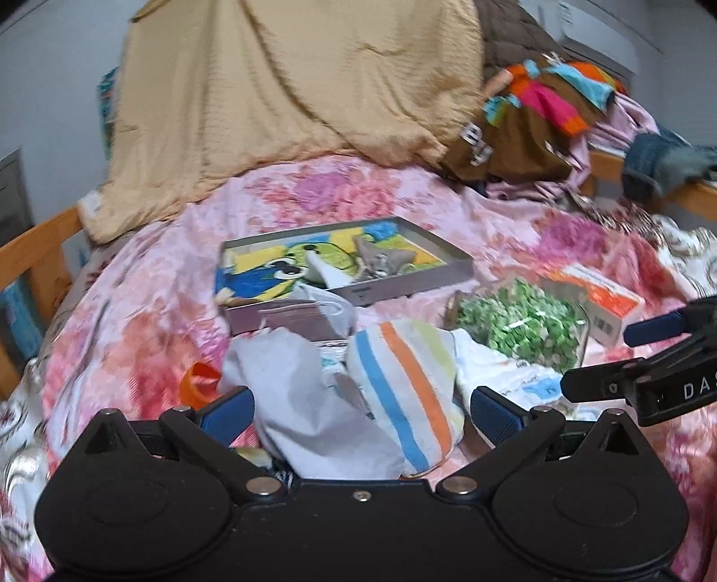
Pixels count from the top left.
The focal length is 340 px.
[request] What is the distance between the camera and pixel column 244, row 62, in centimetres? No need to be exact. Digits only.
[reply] 78
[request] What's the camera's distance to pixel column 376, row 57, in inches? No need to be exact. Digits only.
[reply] 35
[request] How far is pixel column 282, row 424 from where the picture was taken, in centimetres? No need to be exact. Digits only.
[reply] 19
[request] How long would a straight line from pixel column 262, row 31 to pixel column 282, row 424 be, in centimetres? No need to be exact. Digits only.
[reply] 116
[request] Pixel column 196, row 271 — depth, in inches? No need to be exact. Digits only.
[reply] 17
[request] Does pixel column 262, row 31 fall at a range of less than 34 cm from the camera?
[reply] Nope
